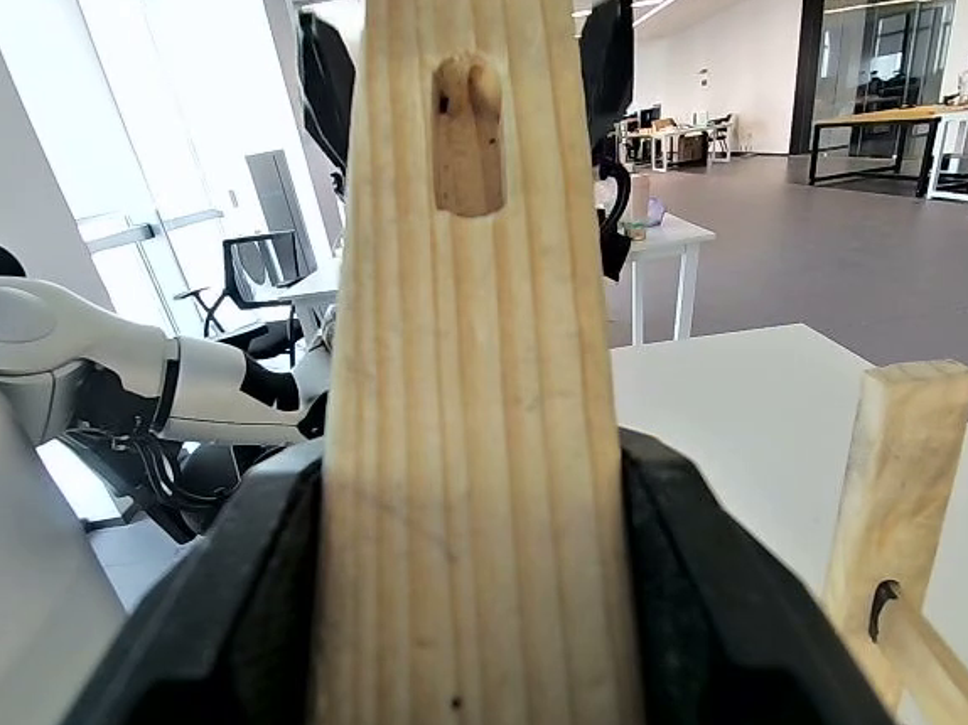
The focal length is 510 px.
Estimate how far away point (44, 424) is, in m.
0.312
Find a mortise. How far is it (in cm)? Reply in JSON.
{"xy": [466, 134], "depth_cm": 9.4}
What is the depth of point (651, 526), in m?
0.069
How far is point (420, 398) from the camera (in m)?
0.077
